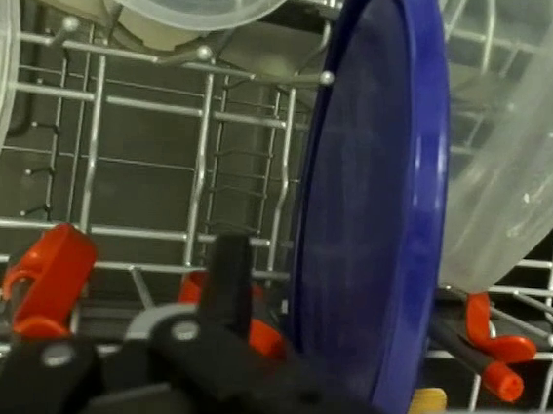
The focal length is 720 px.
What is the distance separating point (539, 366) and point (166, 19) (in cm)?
26.0

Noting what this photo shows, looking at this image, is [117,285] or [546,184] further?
[117,285]

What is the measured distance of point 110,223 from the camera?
1.135 feet

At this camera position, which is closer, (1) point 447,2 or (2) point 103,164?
(1) point 447,2

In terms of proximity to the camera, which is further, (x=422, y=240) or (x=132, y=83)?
(x=132, y=83)

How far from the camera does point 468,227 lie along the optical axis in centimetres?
26.8

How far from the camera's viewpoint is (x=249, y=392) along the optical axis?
0.093m

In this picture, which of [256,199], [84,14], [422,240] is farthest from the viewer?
[256,199]

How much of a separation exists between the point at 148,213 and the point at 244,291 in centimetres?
22.3

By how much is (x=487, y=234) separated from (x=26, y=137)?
20.5 centimetres

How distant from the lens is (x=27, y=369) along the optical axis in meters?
0.106

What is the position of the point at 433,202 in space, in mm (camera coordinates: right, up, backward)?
(38, 1, -172)

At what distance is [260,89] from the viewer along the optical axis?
349 millimetres

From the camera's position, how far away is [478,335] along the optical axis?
0.266 meters

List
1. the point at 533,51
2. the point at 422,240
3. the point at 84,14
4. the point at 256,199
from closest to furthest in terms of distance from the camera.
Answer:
the point at 422,240 < the point at 533,51 < the point at 84,14 < the point at 256,199

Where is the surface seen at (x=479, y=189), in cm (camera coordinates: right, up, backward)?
(7.6, 0.7, -26.5)

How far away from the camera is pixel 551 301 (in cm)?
37.9

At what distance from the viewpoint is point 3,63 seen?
0.270 m

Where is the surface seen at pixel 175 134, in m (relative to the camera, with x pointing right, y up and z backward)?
(-0.049, 0.035, -0.351)

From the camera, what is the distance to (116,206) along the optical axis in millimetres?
346

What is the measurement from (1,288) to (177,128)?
4.23 inches

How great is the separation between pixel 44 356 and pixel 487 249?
0.644ft

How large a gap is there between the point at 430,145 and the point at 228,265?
0.062m
